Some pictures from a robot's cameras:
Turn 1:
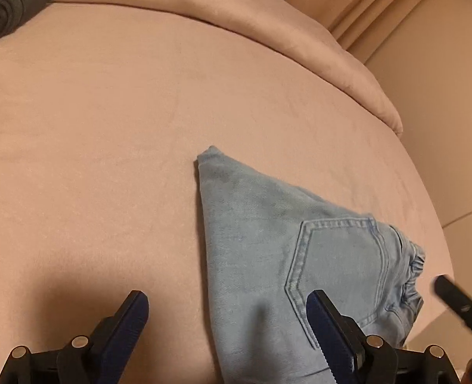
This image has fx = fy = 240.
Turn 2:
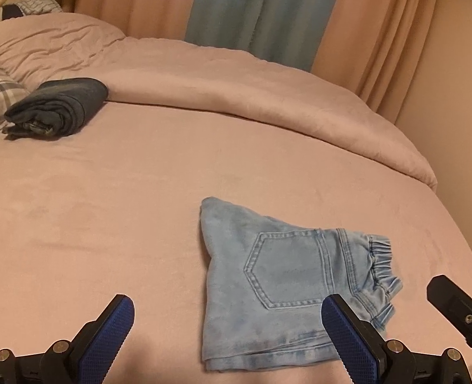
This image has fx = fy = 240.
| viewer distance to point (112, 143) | 416 mm |
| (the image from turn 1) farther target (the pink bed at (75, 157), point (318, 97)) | point (318, 97) |
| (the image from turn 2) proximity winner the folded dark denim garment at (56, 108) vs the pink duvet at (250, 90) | the folded dark denim garment |
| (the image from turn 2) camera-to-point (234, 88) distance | 616 mm |
